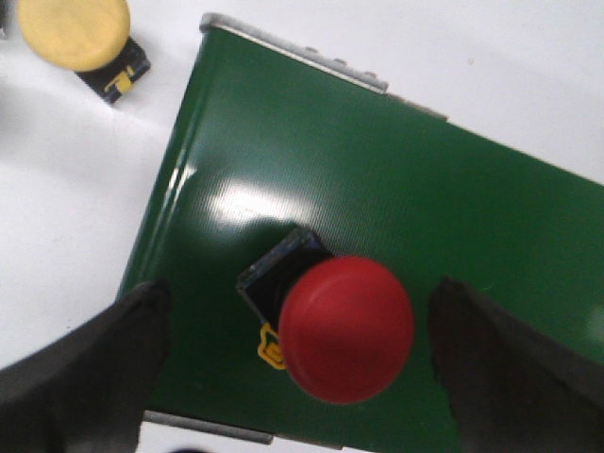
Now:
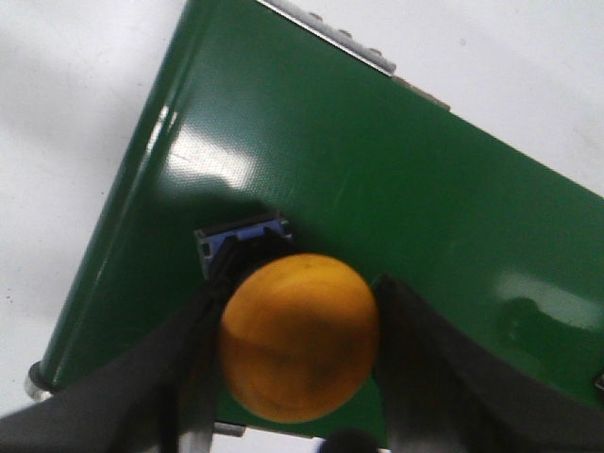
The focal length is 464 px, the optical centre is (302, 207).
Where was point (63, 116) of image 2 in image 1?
[110, 165]
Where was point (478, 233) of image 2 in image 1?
[495, 236]
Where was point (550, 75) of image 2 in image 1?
[567, 84]
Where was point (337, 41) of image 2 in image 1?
[332, 69]
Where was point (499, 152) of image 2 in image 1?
[506, 156]
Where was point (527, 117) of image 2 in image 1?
[548, 126]
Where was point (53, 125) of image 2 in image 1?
[101, 173]
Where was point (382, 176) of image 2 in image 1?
[389, 187]
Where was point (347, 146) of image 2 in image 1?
[352, 162]
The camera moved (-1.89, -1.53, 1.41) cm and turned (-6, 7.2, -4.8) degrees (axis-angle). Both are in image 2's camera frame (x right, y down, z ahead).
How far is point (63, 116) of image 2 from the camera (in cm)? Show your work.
Same point in image 1: (110, 165)
Lens distortion: small
Without the rotation = (110, 165) rotated by (6, -7.2, 4.8) degrees = (40, 91)
Shift in y = 91 - 116 = -25 px
Pixels from centre = 91 - 207 = -116 px
Depth = (focal length × move down - pixels from centre × move ahead) / shift = (464 × (-1.53) - (-116) × 1.41) / (-25) = (-709.92 - (-163.56)) / (-25) = -546.36 / (-25) = 21.9 cm
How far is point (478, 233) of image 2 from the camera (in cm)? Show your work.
Same point in image 1: (495, 236)
Lens distortion: small
Without the rotation = (495, 236) rotated by (6, -7.2, 4.8) degrees = (428, 200)
Shift in x = 428 - 478 = -50 px
Pixels from centre = 428 - 302 = 126 px
Depth = (focal length × move right - pixels from centre × move ahead) / shift = (464 × (-1.89) - 126 × 1.41) / (-50) = (-876.96 - 177.66) / (-50) = -1054.62 / (-50) = 21.1 cm
